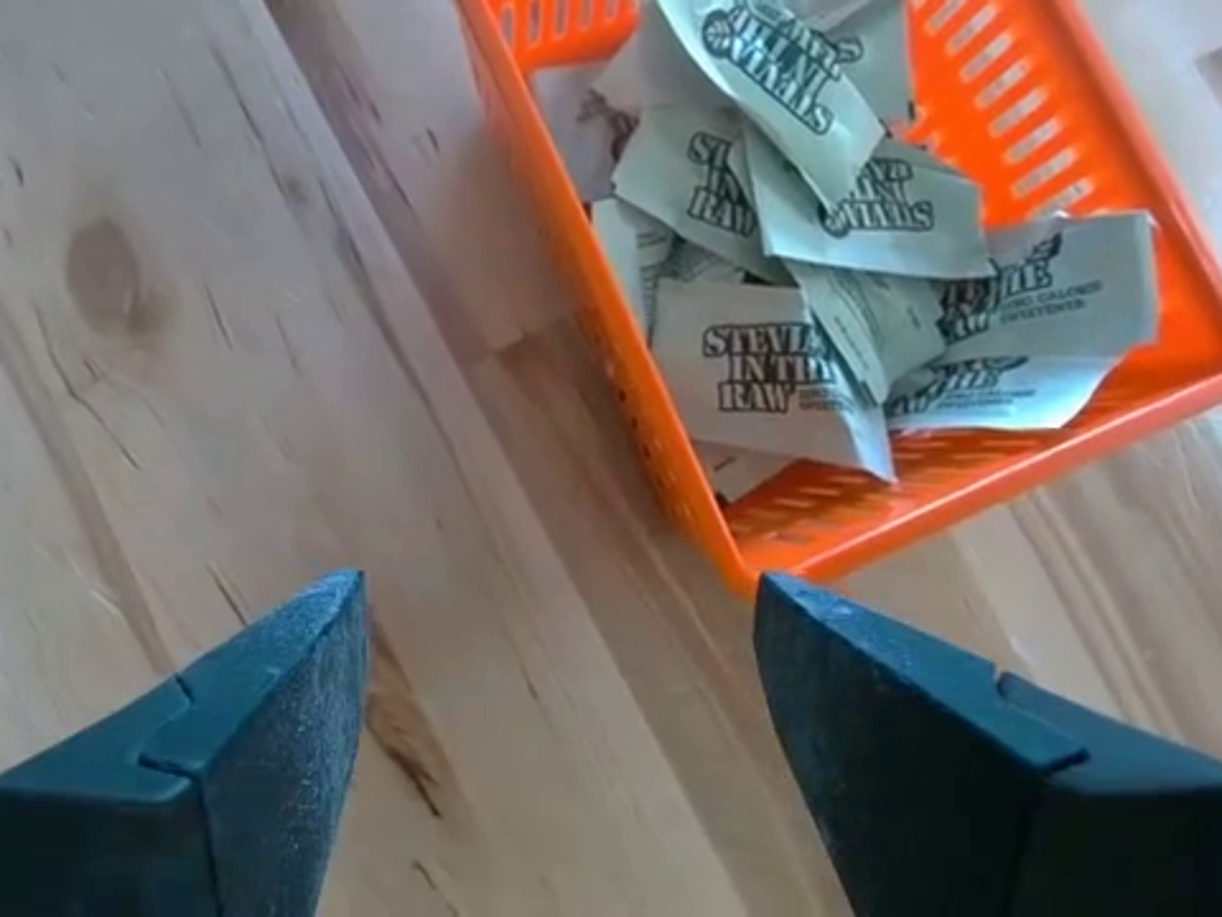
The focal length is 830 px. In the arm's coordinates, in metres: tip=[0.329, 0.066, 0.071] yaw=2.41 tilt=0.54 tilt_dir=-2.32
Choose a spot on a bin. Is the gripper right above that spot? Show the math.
Bin: at (991, 459)
Going straight down, the gripper lands at: (534, 606)
Gap right in the image: about 0.082 m
Gap up in the image: about 0.027 m
Image right, in the arm's axes = (cos(yaw), sin(yaw)) = (cos(2.41), sin(2.41)) = (-0.744, 0.668)
Image up, in the arm's axes = (-sin(yaw), cos(yaw)) = (-0.668, -0.744)
Move = gap right * image right + gap up * image up = 0.082 * (-0.744, 0.668) + 0.027 * (-0.668, -0.744) = (-0.079, 0.035) m
Goal = tip + move = (0.329, 0.066) + (-0.079, 0.035) = (0.250, 0.101) m
Distance to move = sqrt((-0.079)^2 + 0.035^2) = 0.086 m
Lined up (within 0.02 m)? 0.086 >= 0.02, so no
